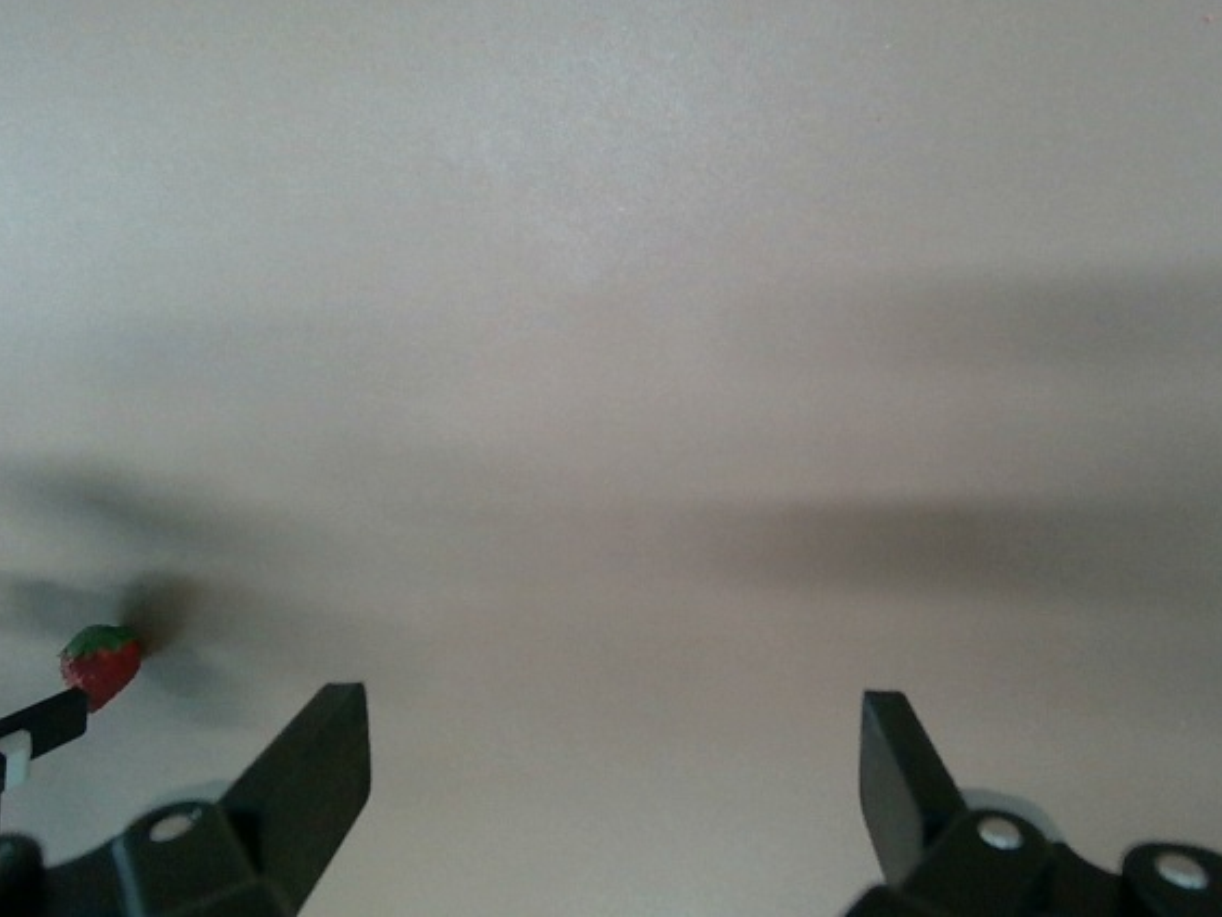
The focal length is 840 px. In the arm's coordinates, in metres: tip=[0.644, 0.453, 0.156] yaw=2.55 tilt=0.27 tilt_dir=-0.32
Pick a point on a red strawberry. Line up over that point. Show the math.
Red strawberry: at (100, 657)
Where the gripper would land: (753, 479)
Error right in the picture: about -0.301 m
Error up in the picture: about -0.096 m
Picture right, in the arm's axes = (cos(yaw), sin(yaw)) = (cos(2.55), sin(2.55)) = (-0.830, 0.558)
Picture up, in the arm's axes = (-sin(yaw), cos(yaw)) = (-0.558, -0.830)
Move = error right * picture right + error up * picture up = -0.301 * (-0.830, 0.558) + (-0.096) * (-0.558, -0.830) = (0.303, -0.088) m
Target = tip + move = (0.644, 0.453) + (0.303, -0.088) = (0.947, 0.365) m
Length of the move = sqrt(0.303^2 + (-0.088)^2) = 0.316 m
Lined up before the move (within 0.02 m)? 0.316 >= 0.02, so no
